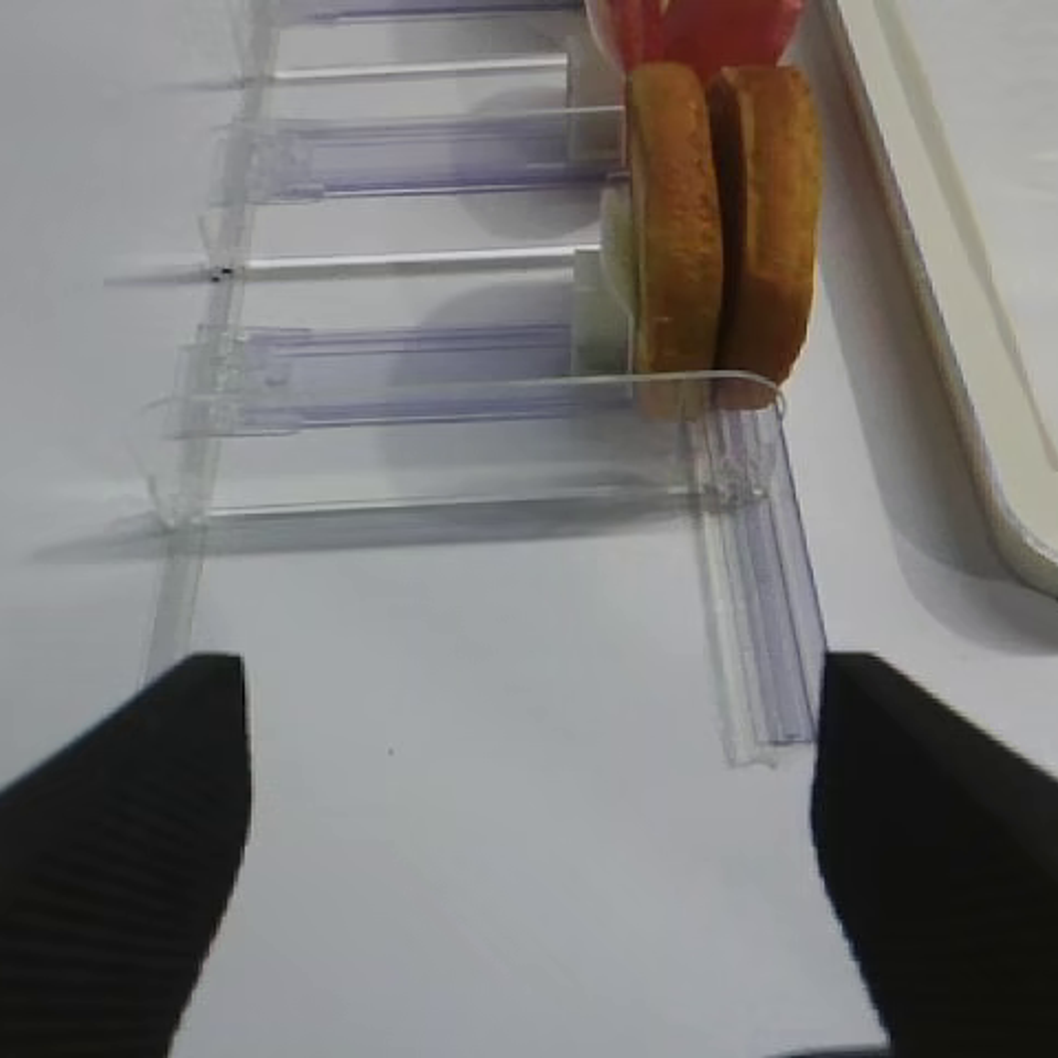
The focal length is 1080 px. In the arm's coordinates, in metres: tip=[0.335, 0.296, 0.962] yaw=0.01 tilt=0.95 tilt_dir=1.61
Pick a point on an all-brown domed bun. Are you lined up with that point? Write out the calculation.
All-brown domed bun: pixel (759, 104)
Going straight down, the gripper lands at: (558, 968)
Error right in the picture ≈ 0.056 m
Error up in the picture ≈ 0.186 m
Picture right, in the arm's axes = (cos(yaw), sin(yaw)) = (cos(0.01), sin(0.01)) = (1.000, 0.010)
Picture up, in the arm's axes = (-sin(yaw), cos(yaw)) = (-0.010, 1.000)
Move = error right × picture right + error up × picture up = 0.056 × (1.000, 0.010) + 0.186 × (-0.010, 1.000) = (0.054, 0.187) m
New position = tip + move = (0.335, 0.296) + (0.054, 0.187) = (0.389, 0.483) m
Length of the move = √(0.054² + 0.187²) = 0.195 m
Lined up (within 0.02 m)? 0.195 ≥ 0.02, so no
